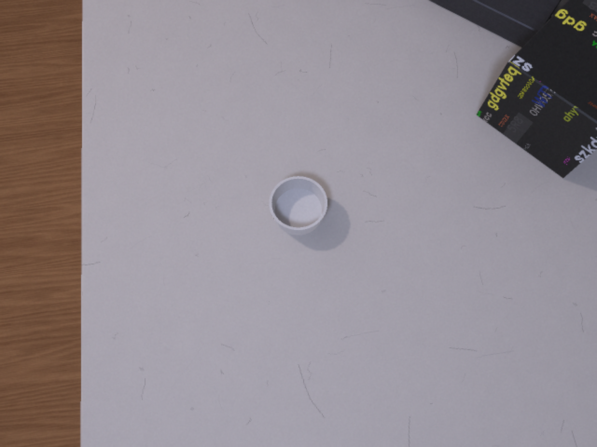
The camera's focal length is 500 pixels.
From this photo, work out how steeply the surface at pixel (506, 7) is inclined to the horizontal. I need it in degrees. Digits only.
0
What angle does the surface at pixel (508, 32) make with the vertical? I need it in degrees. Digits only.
0
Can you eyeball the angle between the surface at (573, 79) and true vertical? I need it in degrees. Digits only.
90
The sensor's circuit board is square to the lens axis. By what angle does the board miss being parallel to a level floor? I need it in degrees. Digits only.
20
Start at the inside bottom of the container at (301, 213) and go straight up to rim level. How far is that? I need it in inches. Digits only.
0.4
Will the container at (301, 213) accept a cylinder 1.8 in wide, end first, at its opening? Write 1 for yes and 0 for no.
0
